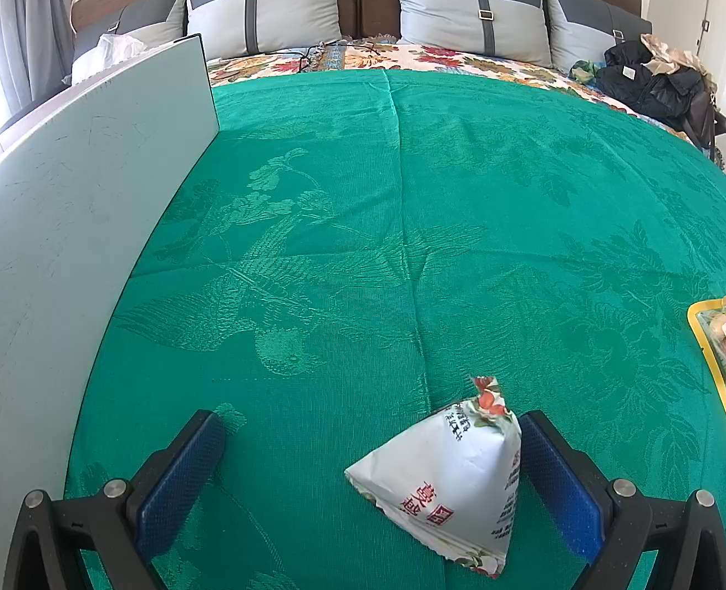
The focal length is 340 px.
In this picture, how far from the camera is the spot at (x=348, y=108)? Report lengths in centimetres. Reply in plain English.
The spot at (x=348, y=108) is at a depth of 28.5 centimetres.
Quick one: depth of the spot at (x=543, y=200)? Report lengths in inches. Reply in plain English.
Measured from the camera, the spot at (x=543, y=200) is 7.6 inches away.
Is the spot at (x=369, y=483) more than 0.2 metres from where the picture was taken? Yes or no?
No.
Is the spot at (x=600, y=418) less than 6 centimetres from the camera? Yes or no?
No.
